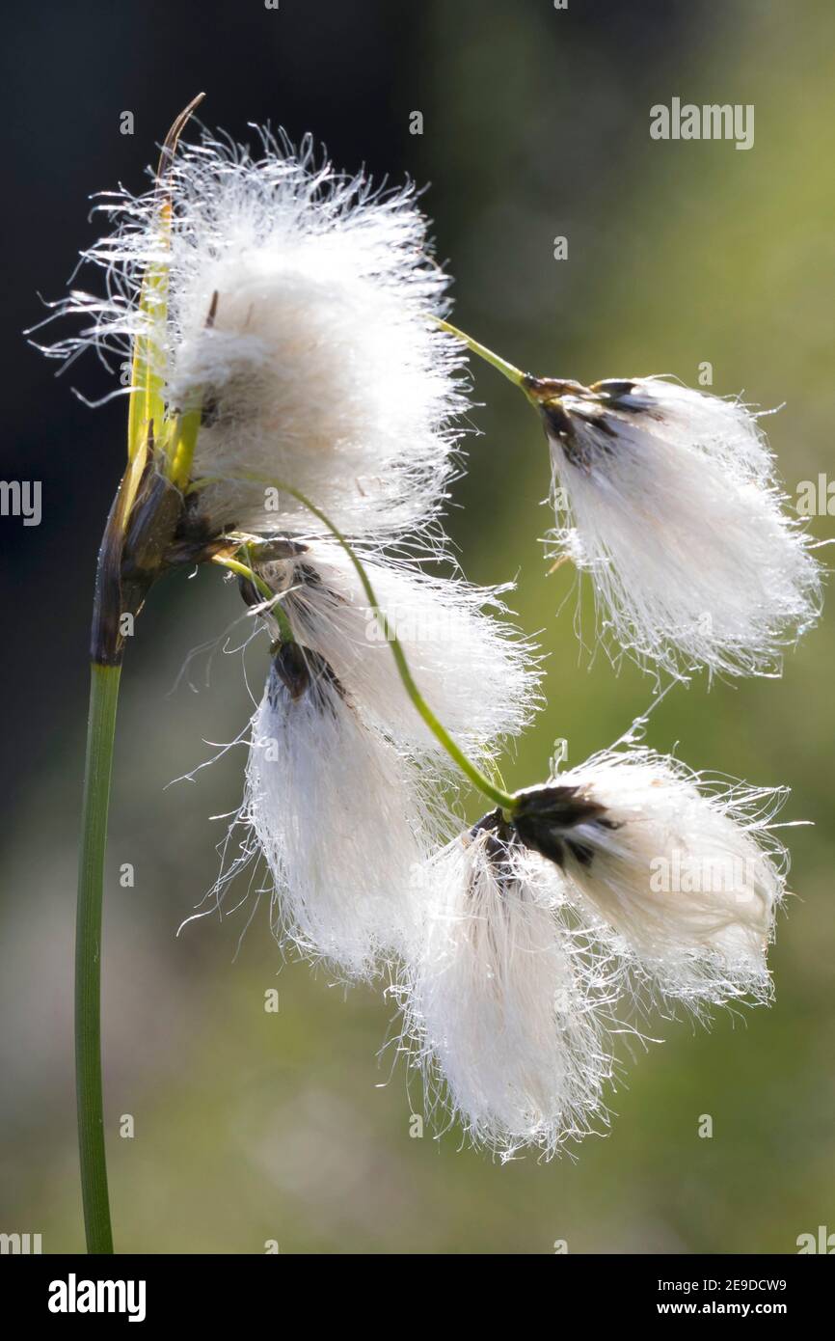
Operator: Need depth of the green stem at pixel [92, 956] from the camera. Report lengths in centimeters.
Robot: 12.5 centimeters
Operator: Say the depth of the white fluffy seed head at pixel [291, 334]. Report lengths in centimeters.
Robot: 11.7 centimeters
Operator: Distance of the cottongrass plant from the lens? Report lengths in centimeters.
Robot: 13.2 centimeters
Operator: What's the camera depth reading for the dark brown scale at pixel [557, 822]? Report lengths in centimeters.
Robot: 12.6 centimeters
